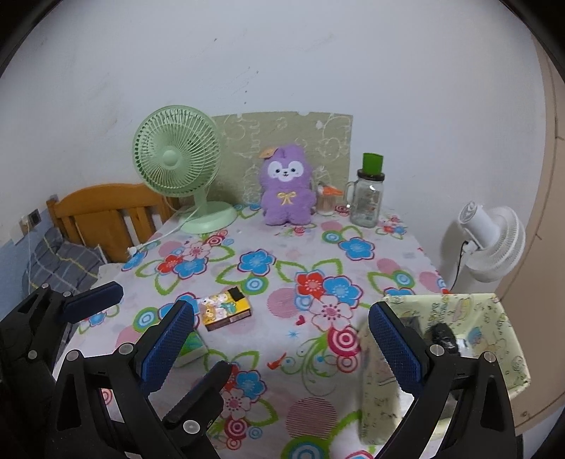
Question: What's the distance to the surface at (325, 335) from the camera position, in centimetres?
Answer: 28.7 cm.

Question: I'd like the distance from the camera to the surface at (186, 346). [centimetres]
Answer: 24.4 cm.

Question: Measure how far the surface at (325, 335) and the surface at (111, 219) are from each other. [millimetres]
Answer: 922 mm.

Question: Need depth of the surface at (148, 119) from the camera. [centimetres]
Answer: 34.8 cm.

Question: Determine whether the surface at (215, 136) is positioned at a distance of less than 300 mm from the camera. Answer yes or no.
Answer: No.

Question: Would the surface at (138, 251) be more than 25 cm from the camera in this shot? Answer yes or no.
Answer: Yes.

